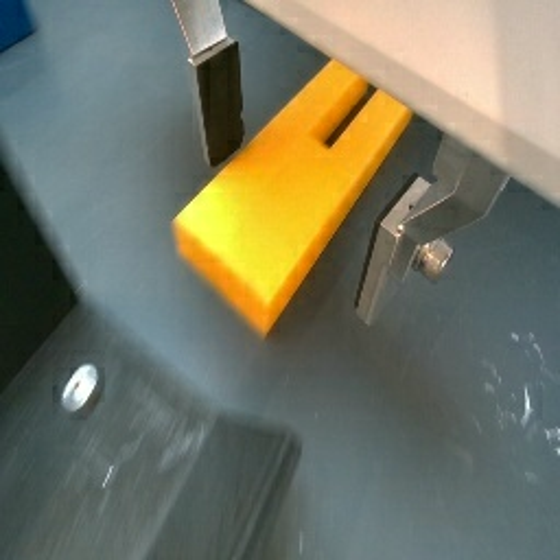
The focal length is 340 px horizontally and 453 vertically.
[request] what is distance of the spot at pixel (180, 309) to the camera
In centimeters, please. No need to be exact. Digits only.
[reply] 15
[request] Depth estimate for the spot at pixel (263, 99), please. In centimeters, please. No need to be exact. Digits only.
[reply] 22
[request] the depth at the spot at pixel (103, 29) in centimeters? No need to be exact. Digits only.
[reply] 24
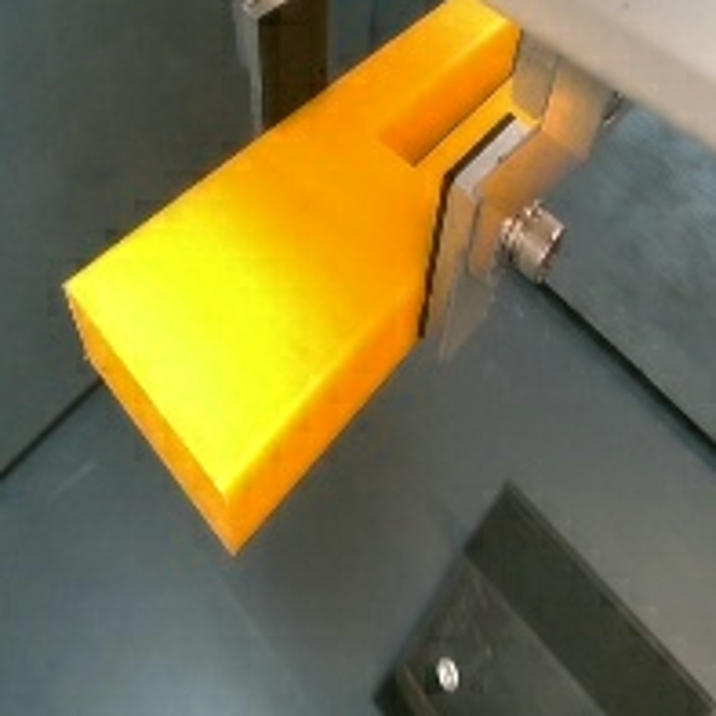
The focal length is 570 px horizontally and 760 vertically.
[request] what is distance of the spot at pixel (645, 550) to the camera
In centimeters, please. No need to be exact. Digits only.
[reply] 34
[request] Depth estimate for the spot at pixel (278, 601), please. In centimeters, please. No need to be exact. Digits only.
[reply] 31
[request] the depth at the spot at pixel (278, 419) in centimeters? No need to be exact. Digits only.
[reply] 11
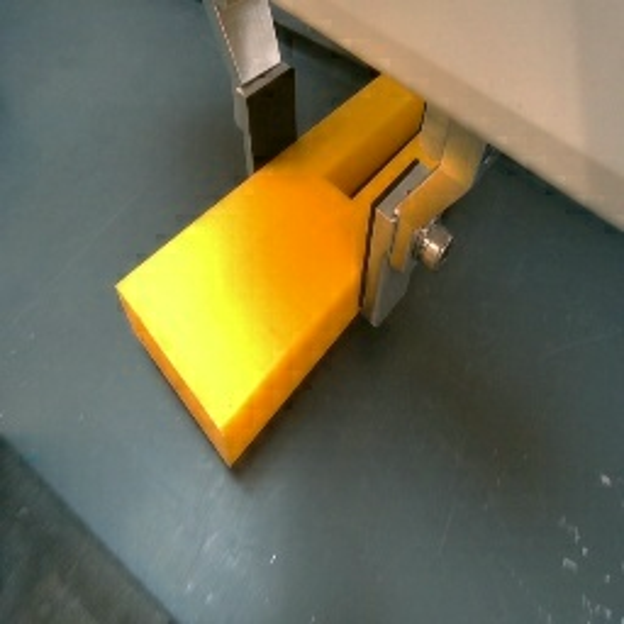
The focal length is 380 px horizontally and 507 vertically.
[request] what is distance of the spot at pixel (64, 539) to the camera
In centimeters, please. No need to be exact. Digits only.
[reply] 10
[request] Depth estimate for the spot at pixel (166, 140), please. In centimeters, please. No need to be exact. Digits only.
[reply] 19
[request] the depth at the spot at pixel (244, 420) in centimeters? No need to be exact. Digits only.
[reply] 11
